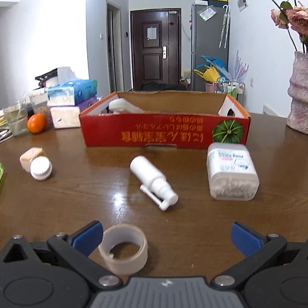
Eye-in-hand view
the white pump bottle at x=152, y=177 camera range (metres) = 0.25
estimated depth of the point at x=294, y=152 (metres) = 0.36
depth reading for the point at x=36, y=75 (metres) = 2.60
the point at x=304, y=224/the point at x=145, y=9 closer to camera = point at x=304, y=224
the white pump bottle at x=152, y=177 distance from the point at x=36, y=75 (metres) = 3.31
depth to the point at x=88, y=40 (metres) = 2.40
